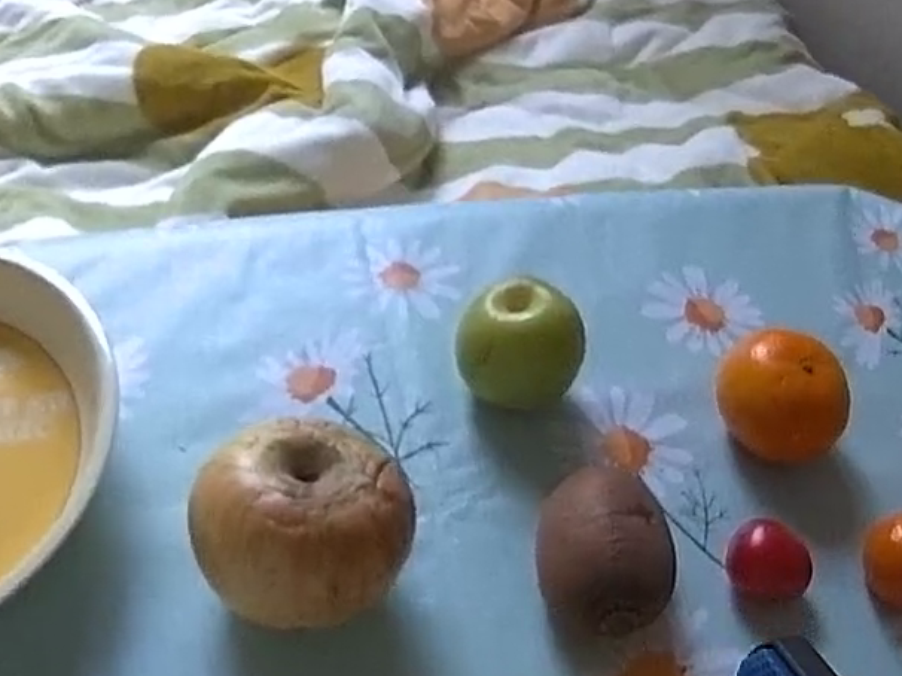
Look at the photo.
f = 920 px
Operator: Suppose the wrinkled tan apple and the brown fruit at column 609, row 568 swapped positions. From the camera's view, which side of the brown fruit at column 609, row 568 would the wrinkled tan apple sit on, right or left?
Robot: Right.
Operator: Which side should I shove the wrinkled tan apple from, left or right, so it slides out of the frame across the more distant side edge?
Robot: Left.
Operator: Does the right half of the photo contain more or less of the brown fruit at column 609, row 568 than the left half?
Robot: More.
